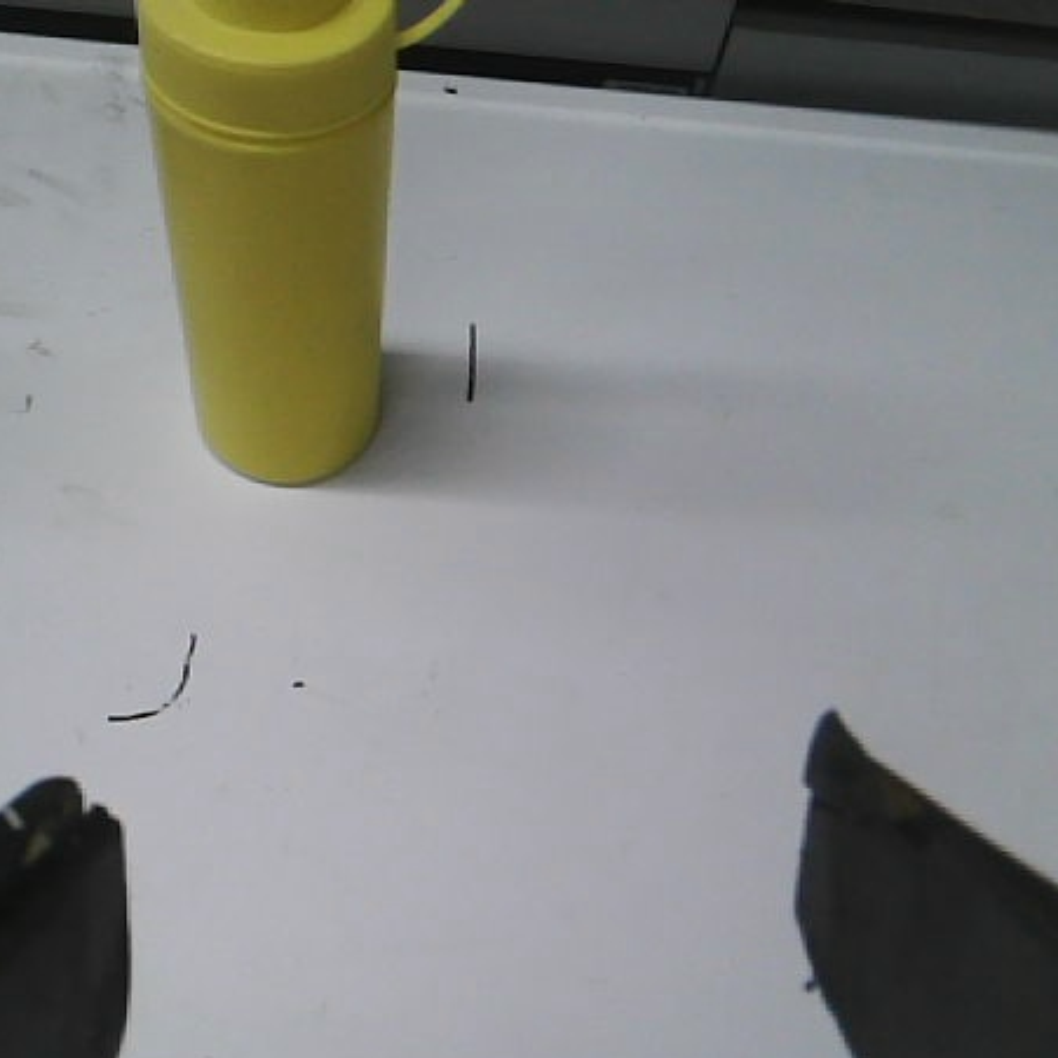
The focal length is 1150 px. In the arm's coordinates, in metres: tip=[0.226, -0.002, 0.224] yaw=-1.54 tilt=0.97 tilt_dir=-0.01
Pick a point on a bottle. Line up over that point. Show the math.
Bottle: at (268, 92)
Spot straight below the gripper: below the picture
Error right in the picture ≈ -0.037 m
Error up in the picture ≈ 0.193 m
Picture right, in the arm's axes = (cos(yaw), sin(yaw)) = (cos(-1.54), sin(-1.54)) = (0.031, -1.000)
Picture up, in the arm's axes = (-sin(yaw), cos(yaw)) = (1.000, 0.031)
Move = error right × picture right + error up × picture up = -0.037 × (0.031, -1.000) + 0.193 × (1.000, 0.031) = (0.192, 0.043) m
New position = tip + move = (0.226, -0.002) + (0.192, 0.043) = (0.418, 0.041) m
Distance to move = √(0.192² + 0.043²) = 0.197 m
Already lined up (within 0.02 m)? 0.197 ≥ 0.02, so no
